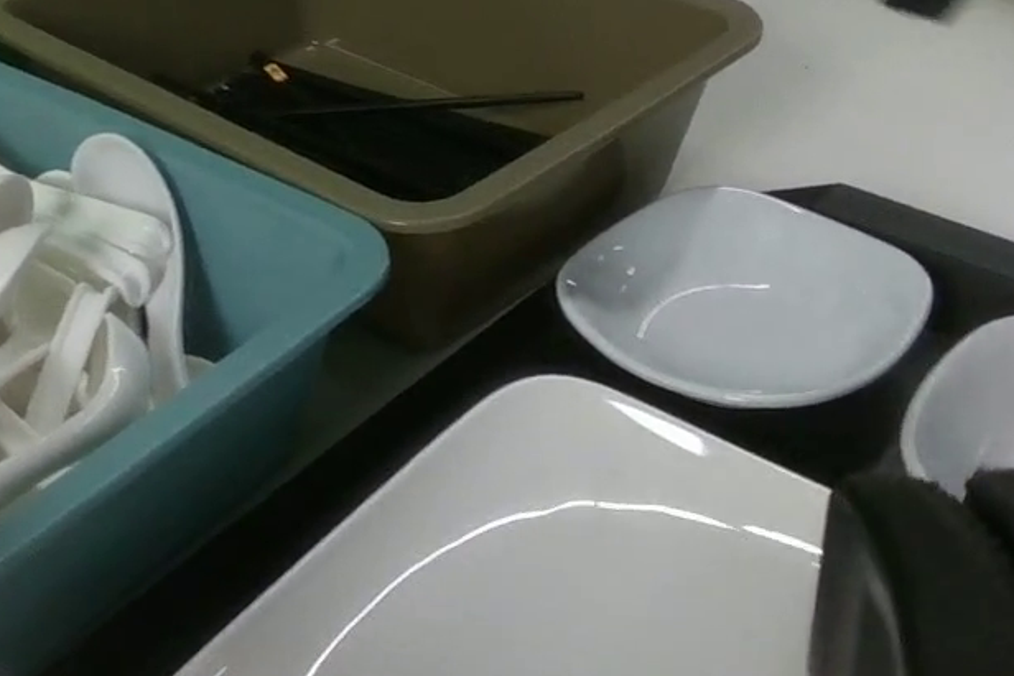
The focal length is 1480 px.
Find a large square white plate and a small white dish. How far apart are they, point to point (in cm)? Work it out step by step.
Large square white plate: pixel (535, 629), depth ~ 47.3 cm
Small white dish: pixel (733, 295), depth ~ 61.0 cm
Offset across the image ~ 13.8 cm
Depth offset = 61.0 - 47.3 = 13.7 cm
Distance = sqrt(offset across the image**2 + depth offset**2) = sqrt(13.8**2 + 13.7**2) = 19.4 cm
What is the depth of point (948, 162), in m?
0.721
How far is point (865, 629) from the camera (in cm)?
10.5
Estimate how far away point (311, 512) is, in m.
0.526
